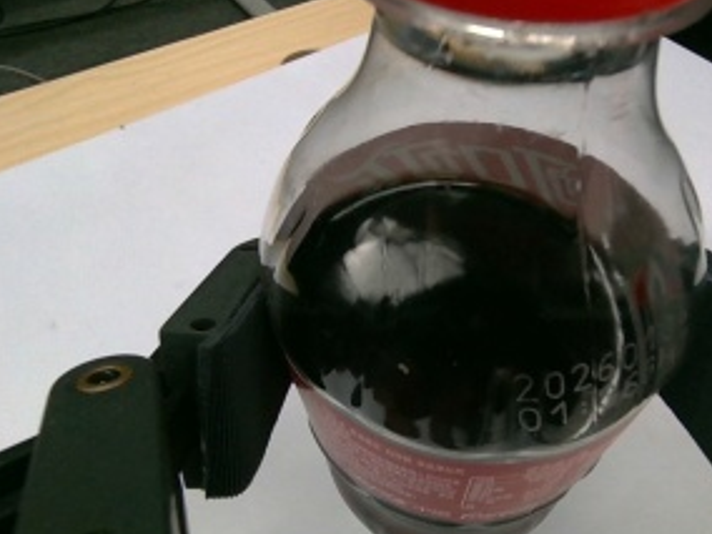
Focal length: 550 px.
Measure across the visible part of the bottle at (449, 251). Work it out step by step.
True size: about 6.5 cm
Opposite edges: (264, 234), (704, 275)
Size in the image = sqrt((704 - 264)^2 + (275 - 234)^2) = 442 px
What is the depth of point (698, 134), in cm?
37.1
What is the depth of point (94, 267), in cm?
25.7
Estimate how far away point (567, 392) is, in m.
0.069
